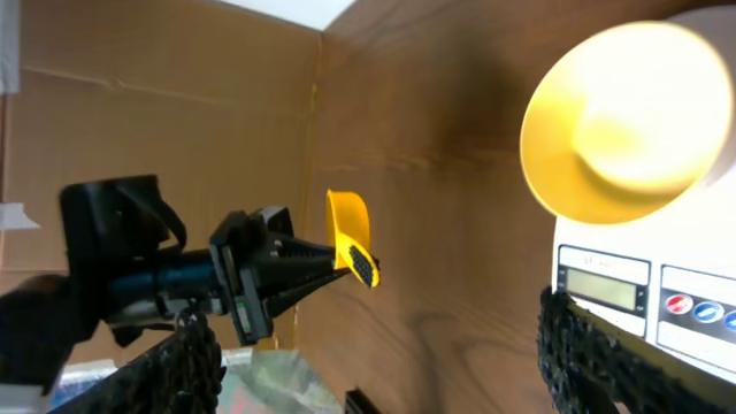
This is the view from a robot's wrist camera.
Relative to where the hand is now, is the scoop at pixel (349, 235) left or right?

Confirmed: left.

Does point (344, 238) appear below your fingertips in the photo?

Nope.

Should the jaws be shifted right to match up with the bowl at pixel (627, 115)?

Yep.

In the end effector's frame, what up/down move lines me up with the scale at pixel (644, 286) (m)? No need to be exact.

It's 0.08 meters down in the gripper's frame.

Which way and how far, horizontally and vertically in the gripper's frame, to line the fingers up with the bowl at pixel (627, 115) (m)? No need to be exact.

It's 0.18 meters right and 0.02 meters up.

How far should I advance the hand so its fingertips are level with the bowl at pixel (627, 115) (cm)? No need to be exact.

Approx. 18 centimeters.

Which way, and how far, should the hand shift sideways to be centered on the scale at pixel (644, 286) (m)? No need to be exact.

0.19 meters right, more or less.

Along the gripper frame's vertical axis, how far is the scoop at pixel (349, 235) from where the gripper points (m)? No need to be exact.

Go 0.08 meters down.

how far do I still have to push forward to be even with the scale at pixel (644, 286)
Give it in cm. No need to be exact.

About 14 centimeters, forward only.

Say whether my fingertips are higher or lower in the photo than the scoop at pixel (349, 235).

The fingertips are lower in the photo.

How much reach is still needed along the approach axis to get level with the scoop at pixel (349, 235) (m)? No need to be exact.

It's 0.19 meters.

